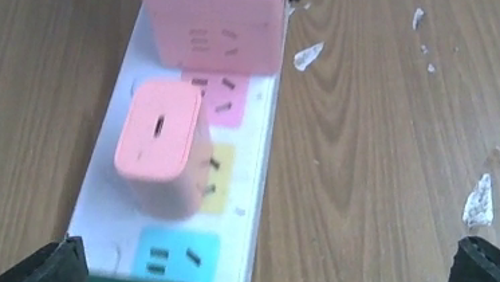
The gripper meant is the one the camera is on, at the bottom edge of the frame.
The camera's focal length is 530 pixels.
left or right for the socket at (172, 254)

left

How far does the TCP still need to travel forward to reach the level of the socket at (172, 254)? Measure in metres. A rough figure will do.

about 0.09 m

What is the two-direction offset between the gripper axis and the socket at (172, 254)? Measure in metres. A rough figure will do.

0.04 m left / 0.08 m down

